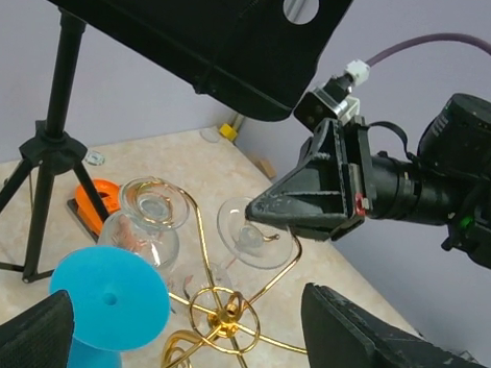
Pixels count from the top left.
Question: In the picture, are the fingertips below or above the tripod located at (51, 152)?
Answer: Below

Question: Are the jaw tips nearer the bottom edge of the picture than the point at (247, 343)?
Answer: No

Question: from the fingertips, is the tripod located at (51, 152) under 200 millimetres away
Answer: No

